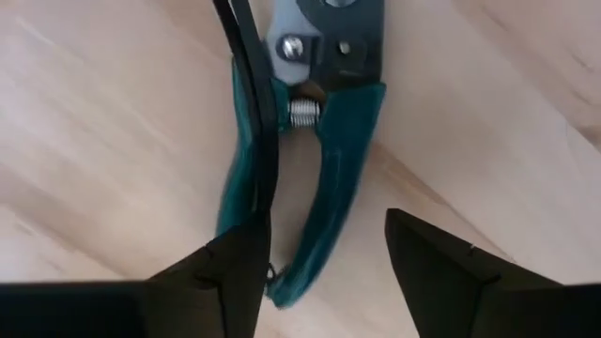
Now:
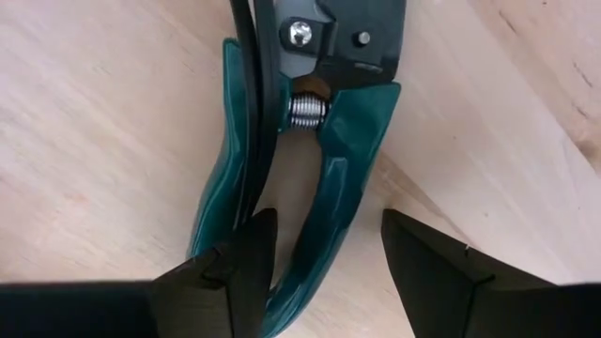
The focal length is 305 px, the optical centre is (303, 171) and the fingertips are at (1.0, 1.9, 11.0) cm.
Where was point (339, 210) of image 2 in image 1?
[336, 199]
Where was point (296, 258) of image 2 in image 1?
[303, 241]
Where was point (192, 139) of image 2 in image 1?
[214, 138]
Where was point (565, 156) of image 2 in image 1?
[569, 144]
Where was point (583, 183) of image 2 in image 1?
[588, 168]
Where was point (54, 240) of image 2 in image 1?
[121, 224]
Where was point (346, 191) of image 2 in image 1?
[342, 181]
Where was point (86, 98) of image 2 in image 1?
[130, 106]
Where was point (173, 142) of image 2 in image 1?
[199, 141]
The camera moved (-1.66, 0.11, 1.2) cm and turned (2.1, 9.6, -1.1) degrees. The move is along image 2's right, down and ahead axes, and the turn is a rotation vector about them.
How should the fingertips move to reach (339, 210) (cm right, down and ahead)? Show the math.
In image 1: (336, 199)
Lens distortion: small
Without the rotation = (336, 199) rotated by (-2.1, -9.6, 1.1) degrees = (284, 210)
Shift in x = 284 - 339 = -55 px
Pixels from centre = 284 - 303 = -19 px
Depth = (focal length * move right - pixels from centre * move ahead) / shift = (305 * (-1.66) - (-19) * 1.2) / (-55) = (-506.3 - (-22.8)) / (-55) = -483.5 / (-55) = 8.8 cm
Right of the camera = (x - centre x) * depth / focal length = (339 - 303) * 8.8 / 305 = 1.0 cm
Down from the camera = (y - centre y) * depth / focal length = (210 - 171) * 8.8 / 305 = 1.1 cm
Offset = (right, down, depth) - fingertips = (1.0, 1.1, 8.8) - (1.0, 1.9, 11.0) = (0.0, -0.8, -2.2) cm
If I closed now, would that point be between the fingertips? maybe
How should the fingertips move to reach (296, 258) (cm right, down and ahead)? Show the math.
In image 1: (303, 241)
Lens distortion: small
Without the rotation = (303, 241) rotated by (-2.1, -9.6, 1.1) degrees = (250, 254)
Shift in x = 250 - 296 = -46 px
Pixels from centre = 250 - 303 = -53 px
Depth = (focal length * move right - pixels from centre * move ahead) / shift = (305 * (-1.66) - (-53) * 1.2) / (-46) = (-506.3 - (-63.6)) / (-46) = -442.7 / (-46) = 9.6 cm
Right of the camera = (x - centre x) * depth / focal length = (296 - 303) * 9.6 / 305 = -0.2 cm
Down from the camera = (y - centre y) * depth / focal length = (258 - 171) * 9.6 / 305 = 2.7 cm
Offset = (right, down, depth) - fingertips = (-0.2, 2.7, 9.6) - (1.0, 1.9, 11.0) = (-1.2, 0.8, -1.4) cm
If I closed now, would that point be between the fingertips? yes
